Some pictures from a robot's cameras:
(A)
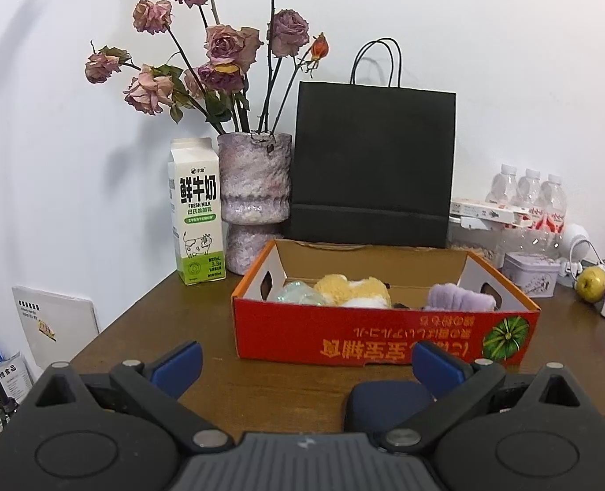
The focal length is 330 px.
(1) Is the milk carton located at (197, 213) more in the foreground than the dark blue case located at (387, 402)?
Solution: No.
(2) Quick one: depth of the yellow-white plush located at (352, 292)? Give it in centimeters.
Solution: 37.8
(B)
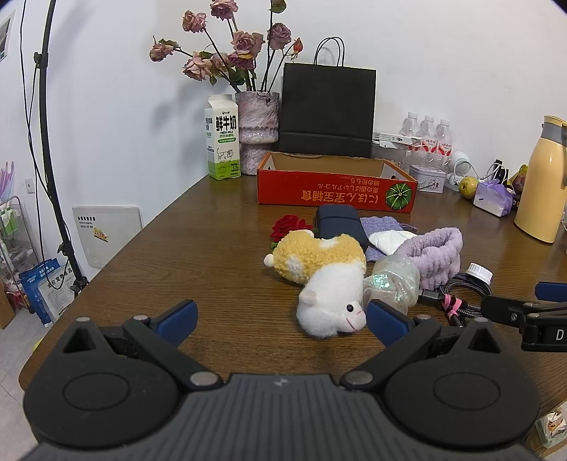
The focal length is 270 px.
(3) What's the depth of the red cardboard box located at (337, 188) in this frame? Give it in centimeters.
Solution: 50.7
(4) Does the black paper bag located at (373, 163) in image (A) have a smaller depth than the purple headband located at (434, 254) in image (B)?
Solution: No.
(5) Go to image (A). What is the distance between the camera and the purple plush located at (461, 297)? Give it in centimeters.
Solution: 33.4
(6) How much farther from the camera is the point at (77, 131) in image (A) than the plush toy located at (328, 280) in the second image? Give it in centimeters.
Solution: 41.2
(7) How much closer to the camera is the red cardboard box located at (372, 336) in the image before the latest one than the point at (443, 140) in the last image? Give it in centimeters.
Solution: 40.9
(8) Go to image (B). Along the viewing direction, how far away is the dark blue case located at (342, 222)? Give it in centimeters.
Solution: 39.6
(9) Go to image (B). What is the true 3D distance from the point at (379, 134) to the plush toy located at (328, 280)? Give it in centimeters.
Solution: 60.3
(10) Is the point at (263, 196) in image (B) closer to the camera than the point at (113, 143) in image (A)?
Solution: Yes.
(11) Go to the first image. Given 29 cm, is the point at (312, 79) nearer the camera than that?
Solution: No.
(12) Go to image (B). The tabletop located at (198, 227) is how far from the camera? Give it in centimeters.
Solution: 43.9
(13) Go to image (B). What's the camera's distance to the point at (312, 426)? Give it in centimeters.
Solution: 4.3
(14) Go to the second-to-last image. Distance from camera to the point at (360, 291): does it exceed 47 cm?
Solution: No.
